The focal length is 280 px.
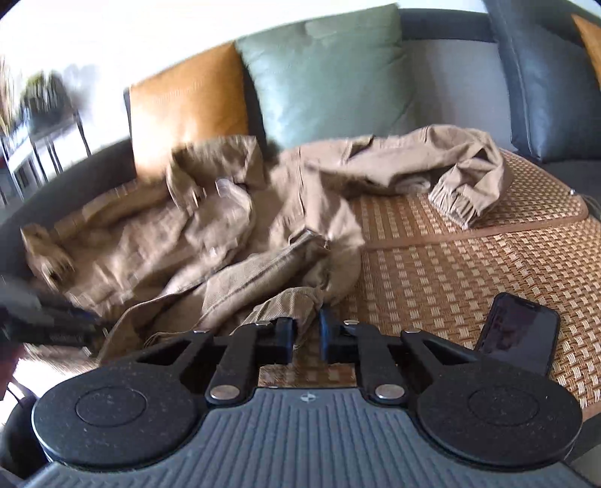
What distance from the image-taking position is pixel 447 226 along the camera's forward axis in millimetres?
331

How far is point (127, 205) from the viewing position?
0.53 m

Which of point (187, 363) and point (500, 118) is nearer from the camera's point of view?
point (187, 363)

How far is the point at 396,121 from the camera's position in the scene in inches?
22.62

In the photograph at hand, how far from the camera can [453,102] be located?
24.75 inches

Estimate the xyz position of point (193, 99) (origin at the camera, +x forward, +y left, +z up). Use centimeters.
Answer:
(62.0, 29.1, 37.4)

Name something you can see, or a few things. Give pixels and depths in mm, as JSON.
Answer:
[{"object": "woven straw sofa mat", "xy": [469, 270], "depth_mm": 261}]

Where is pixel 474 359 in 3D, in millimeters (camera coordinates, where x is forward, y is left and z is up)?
(63, -46, -32)

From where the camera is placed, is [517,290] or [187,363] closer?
[187,363]

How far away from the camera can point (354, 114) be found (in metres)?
0.58

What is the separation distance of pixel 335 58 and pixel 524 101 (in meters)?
0.50

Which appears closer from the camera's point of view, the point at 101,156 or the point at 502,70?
the point at 502,70

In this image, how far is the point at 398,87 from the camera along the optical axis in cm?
54.8

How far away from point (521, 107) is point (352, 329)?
2.583ft

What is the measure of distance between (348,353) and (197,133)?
70.8 cm

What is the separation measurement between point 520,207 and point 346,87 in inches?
17.12

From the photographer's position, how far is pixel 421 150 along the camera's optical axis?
345mm

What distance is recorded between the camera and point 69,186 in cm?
60.3
